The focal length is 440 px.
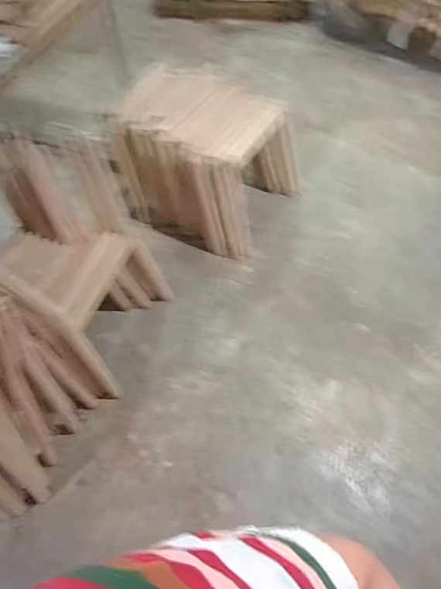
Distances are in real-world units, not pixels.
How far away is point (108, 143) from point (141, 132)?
6.38 inches

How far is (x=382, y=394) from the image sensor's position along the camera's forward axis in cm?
146.1

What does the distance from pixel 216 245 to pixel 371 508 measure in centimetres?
103.5

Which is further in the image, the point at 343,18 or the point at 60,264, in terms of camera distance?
the point at 343,18

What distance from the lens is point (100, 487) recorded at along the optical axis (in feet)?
4.130

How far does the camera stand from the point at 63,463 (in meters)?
1.344

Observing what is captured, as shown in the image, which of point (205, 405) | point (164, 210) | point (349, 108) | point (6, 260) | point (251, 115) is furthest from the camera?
point (349, 108)

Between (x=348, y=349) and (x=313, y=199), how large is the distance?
0.617 metres

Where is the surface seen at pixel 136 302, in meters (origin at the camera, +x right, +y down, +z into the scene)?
(-0.305, 0.030, 1.591)

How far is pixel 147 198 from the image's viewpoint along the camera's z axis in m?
1.782

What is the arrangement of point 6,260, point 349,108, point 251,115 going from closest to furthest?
1. point 6,260
2. point 251,115
3. point 349,108

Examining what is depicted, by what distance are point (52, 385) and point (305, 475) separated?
0.786 meters

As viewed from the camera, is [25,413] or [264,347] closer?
[25,413]

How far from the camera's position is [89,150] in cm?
115.6

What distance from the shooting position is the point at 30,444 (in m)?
1.234

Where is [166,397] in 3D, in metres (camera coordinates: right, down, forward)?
(-0.181, 0.347, 1.470)

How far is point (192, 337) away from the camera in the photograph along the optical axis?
1.567m

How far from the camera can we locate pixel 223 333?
1592 millimetres

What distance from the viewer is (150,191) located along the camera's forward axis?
175.6 centimetres

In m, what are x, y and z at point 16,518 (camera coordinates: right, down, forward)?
(-0.572, 0.626, 1.226)

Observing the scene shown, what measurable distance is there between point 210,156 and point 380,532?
1.266 m

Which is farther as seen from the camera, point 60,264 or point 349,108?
point 349,108

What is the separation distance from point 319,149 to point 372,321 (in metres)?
0.704
